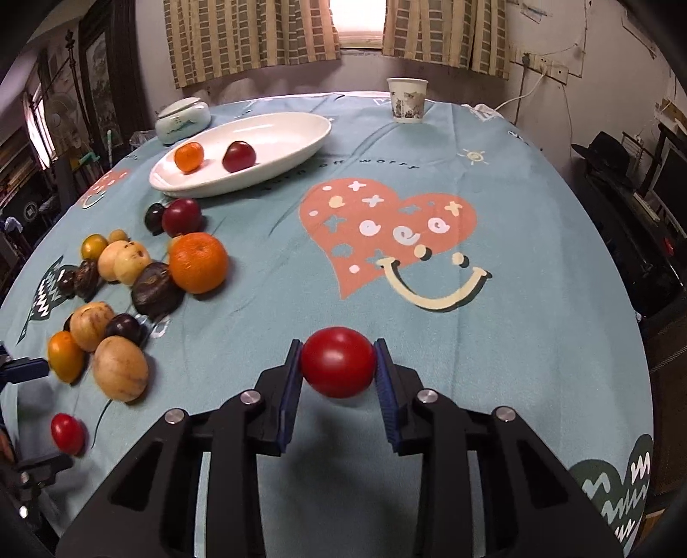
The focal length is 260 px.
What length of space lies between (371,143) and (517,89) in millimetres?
936

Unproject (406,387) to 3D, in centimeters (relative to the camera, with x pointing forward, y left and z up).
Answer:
(8.6, -2.3, -3.8)

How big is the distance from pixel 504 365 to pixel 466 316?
4.0 cm

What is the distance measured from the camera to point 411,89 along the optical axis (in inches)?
13.38

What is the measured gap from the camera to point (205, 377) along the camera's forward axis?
5.32 inches

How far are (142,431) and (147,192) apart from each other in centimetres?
32.6

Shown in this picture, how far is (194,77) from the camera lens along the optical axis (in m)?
0.83

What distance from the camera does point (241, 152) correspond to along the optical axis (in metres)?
0.25

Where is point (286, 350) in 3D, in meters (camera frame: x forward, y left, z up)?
(0.146, 0.031, -0.040)

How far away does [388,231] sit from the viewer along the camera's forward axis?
0.664 ft

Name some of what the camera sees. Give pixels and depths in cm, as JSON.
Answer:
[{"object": "glossy round red fruit", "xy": [338, 362], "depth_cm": 9.9}]

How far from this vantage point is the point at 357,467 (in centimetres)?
10.2

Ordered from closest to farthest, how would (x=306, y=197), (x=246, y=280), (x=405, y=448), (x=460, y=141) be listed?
(x=405, y=448) → (x=246, y=280) → (x=306, y=197) → (x=460, y=141)

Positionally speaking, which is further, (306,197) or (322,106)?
(322,106)

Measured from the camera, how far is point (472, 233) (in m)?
0.20

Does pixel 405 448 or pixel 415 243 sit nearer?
pixel 405 448

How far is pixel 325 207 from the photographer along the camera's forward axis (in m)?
0.23

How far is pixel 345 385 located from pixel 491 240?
0.17 metres
